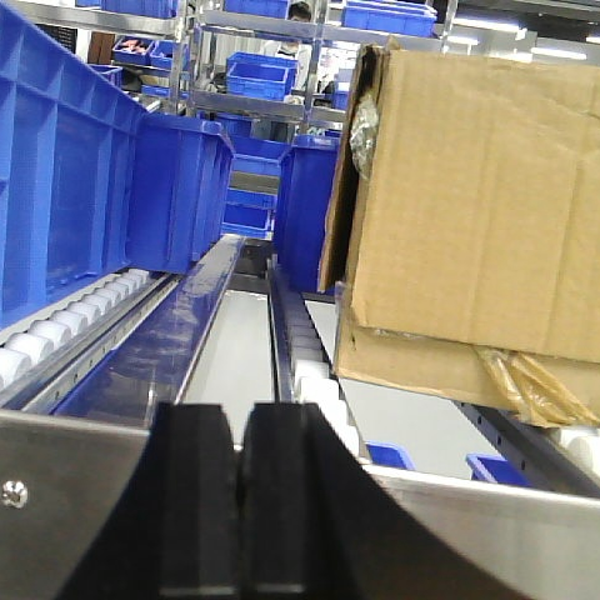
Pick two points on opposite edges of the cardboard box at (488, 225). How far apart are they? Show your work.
True size: about 19.2 cm
Opposite edges: (474, 404), (502, 60)
Size in the image = sqrt((502 - 474)^2 + (404 - 60)^2) = 345 px
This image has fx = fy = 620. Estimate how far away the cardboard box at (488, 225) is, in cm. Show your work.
Distance = focal length * true size / size in the image = 620 * 19.2 / 345 = 34.5 cm
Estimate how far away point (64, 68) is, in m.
0.382
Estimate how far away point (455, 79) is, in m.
0.346
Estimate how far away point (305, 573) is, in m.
0.076
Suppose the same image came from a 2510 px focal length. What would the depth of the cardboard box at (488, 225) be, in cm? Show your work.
Distance = focal length * true size / size in the image = 2510 * 19.2 / 345 = 139.7 cm
